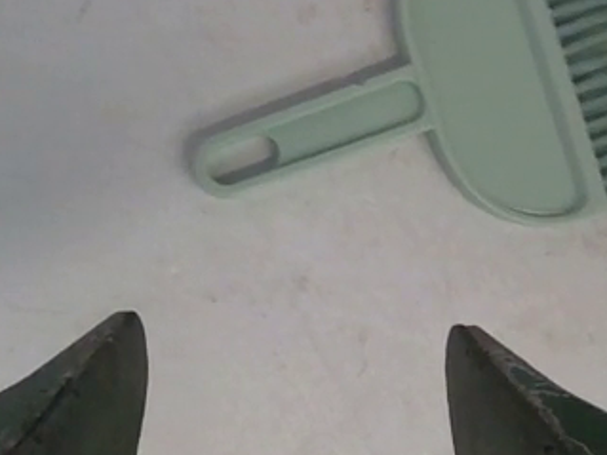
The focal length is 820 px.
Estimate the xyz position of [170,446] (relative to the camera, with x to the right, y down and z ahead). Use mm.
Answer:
(-44, 72, 267)

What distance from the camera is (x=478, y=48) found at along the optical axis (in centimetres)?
28.6

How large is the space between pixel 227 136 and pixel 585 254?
0.136 metres

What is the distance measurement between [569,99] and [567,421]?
0.703ft

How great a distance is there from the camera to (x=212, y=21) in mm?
268

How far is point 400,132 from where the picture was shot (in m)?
0.279

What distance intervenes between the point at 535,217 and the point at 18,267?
0.576ft

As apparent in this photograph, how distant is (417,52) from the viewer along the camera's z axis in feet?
0.917

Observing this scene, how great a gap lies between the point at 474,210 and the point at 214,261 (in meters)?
0.093

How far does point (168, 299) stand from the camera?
26.6cm

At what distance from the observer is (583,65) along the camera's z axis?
29.3cm

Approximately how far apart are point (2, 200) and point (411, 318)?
0.140 m

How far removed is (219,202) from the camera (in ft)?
0.883

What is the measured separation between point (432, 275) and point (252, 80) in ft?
0.297

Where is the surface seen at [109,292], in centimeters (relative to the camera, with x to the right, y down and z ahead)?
(-6.2, 2.1, 26.2)

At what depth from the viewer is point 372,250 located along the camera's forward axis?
28.0cm

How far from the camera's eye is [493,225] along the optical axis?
28.9 cm

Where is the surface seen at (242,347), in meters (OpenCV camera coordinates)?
(-0.020, 0.040, 0.271)
